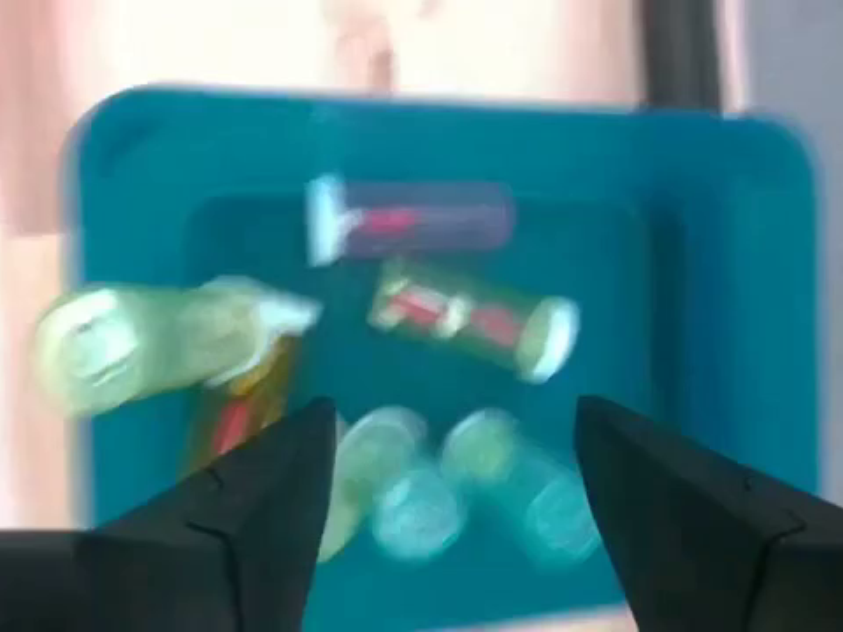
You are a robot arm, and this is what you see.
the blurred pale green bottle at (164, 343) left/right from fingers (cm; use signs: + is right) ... -6
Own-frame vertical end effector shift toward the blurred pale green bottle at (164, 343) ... up
